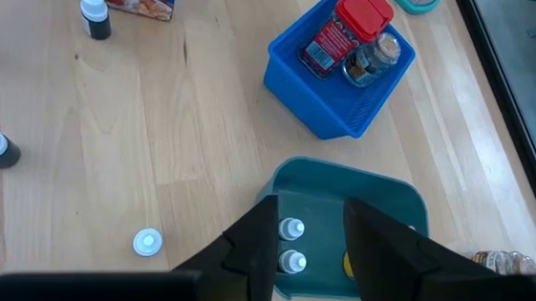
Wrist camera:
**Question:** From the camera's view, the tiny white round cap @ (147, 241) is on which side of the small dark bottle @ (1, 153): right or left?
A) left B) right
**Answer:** B) right

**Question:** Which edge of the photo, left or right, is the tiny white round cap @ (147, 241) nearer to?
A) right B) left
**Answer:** B) left

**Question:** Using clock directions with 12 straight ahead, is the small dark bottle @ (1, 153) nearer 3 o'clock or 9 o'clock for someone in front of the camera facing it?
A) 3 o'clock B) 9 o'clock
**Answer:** A) 3 o'clock

